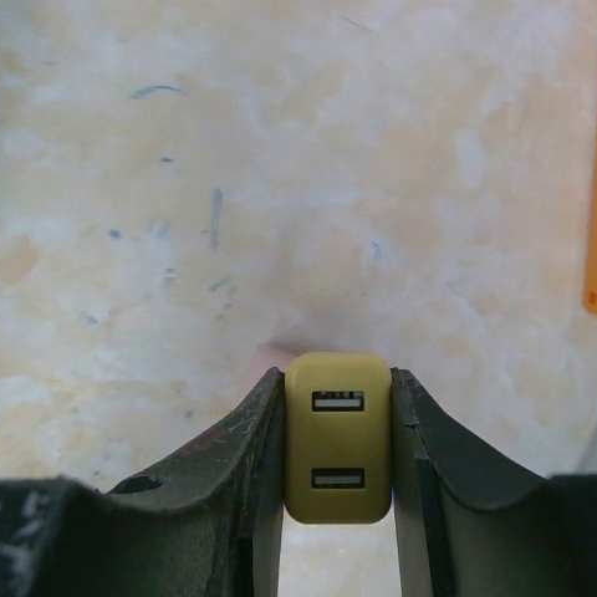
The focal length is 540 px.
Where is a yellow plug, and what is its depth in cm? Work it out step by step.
Pixel: (338, 479)
Edge pixels: (336, 523), (338, 354)
Span in pixels = sqrt((338 - 336)^2 + (523 - 354)^2) = 169 px
True span ≈ 4.0 cm
Depth = focal length * true span / span in pixels = 540 * 4.0 / 169 = 12.8 cm
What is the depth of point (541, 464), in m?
0.239
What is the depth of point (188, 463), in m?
0.081
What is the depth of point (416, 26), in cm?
22.8
